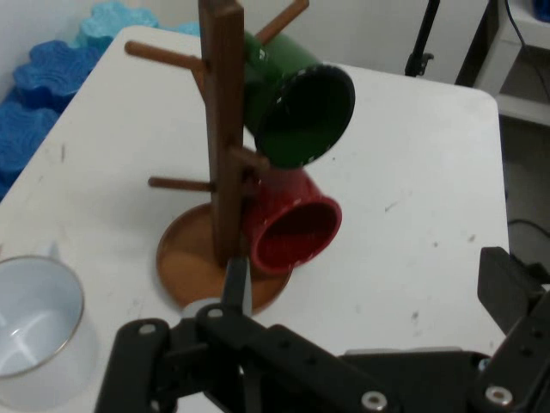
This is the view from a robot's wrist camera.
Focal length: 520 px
Left/right direction to push the red mug at <290, 221> to the wooden mug tree: left.
If the robot picked up the green mug at <298, 98>, it would carry it to the white enamel mug at <48, 339> by moving it to the left in the frame.
The way the green mug at <298, 98> must go, vertically in the frame, to land at the wooden mug tree is down.
